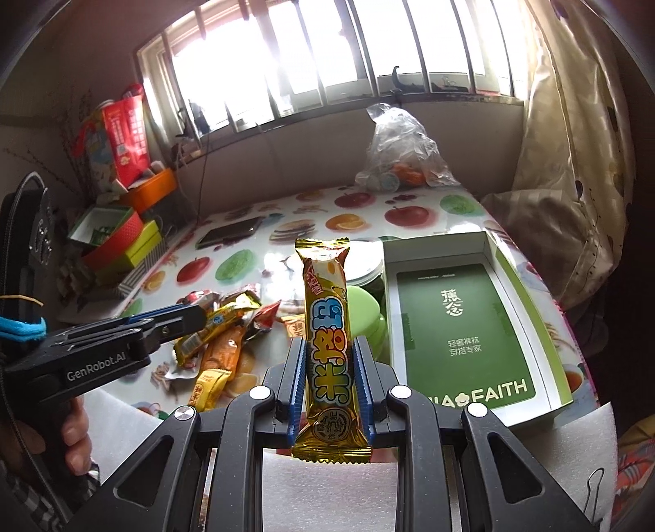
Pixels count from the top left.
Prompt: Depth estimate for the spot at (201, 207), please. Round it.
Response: 74 cm

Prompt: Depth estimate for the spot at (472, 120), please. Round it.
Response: 50 cm

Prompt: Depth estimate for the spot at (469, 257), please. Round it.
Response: 30 cm

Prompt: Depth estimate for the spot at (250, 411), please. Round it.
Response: 7 cm

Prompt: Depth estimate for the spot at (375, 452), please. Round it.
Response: 16 cm

